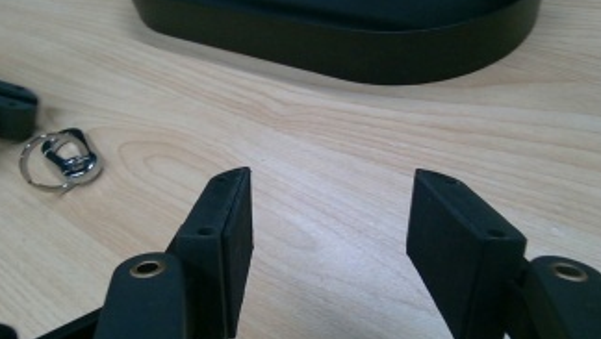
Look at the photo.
### The clip seen at (62, 162) is how far from the camera? Tell me briefly.
8.0 inches.

### I need to know which of point (206, 297) and point (401, 193) is farther from the camera. Answer in a sentence.
That would be point (401, 193).

### What is the depth value of point (546, 130)? Answer in a sentence.
It's roughly 6.8 inches from the lens.

### camera to point (117, 260) distance pls
Tell me briefly.
6.5 inches or so.

